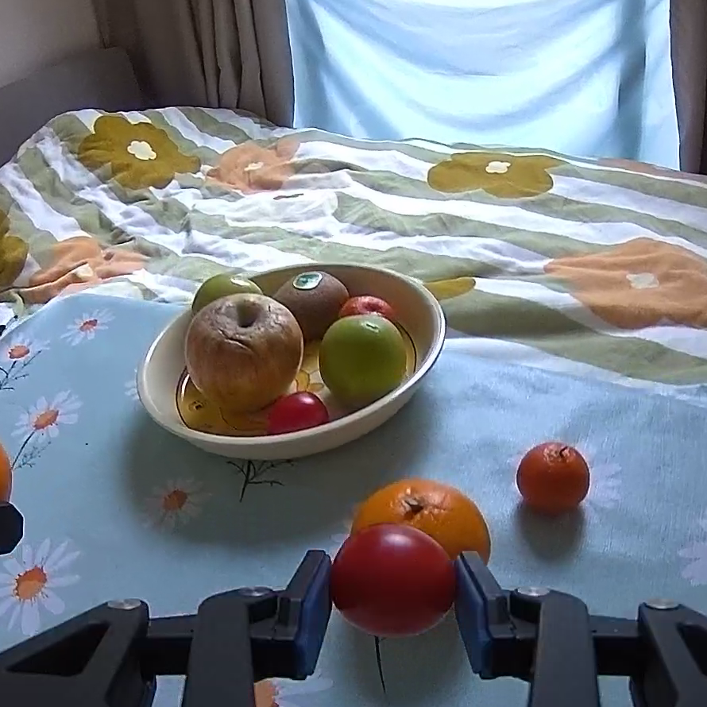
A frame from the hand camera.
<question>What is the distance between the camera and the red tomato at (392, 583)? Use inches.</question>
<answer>5.2 inches</answer>
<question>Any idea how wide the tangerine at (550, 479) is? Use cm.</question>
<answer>3.6 centimetres</answer>
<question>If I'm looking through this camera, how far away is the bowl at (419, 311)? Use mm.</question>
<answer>395 millimetres</answer>
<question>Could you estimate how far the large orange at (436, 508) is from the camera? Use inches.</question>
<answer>9.5 inches</answer>
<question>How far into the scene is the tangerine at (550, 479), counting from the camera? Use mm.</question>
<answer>279 millimetres</answer>
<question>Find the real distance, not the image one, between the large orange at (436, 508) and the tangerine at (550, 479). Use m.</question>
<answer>0.070 metres</answer>
